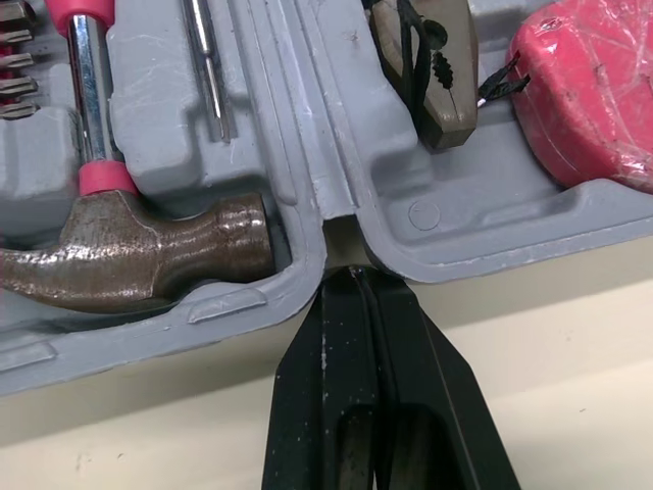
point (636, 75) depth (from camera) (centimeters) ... 9.4
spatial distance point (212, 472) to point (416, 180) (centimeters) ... 8.5
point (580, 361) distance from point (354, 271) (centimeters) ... 6.0
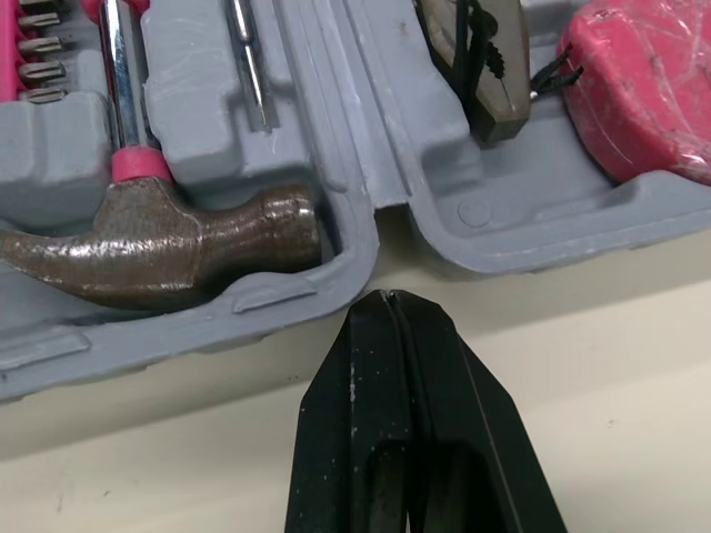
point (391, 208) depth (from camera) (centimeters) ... 9.3
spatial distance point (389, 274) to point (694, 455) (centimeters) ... 7.8
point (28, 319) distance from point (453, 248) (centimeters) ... 9.4
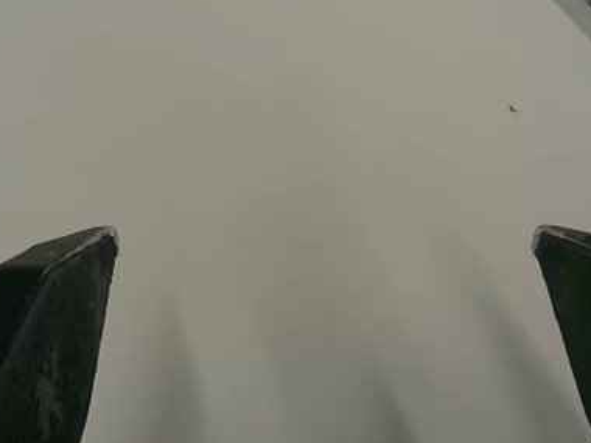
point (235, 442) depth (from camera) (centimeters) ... 12.6
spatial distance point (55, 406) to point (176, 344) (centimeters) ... 6.2
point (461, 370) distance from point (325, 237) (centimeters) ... 4.3
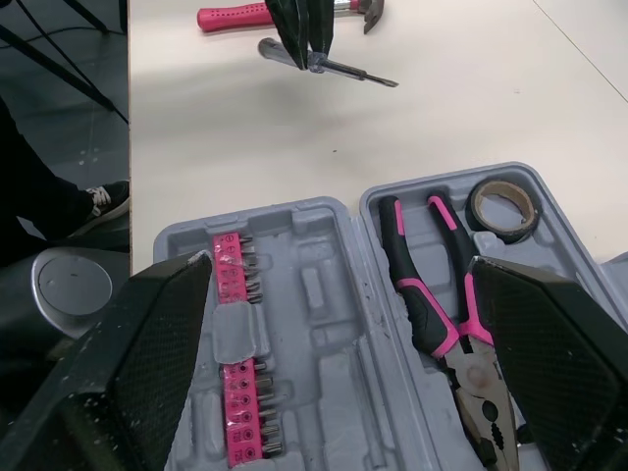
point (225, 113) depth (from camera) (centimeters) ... 31.2
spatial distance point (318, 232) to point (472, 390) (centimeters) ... 12.0
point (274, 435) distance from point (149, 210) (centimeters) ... 17.2
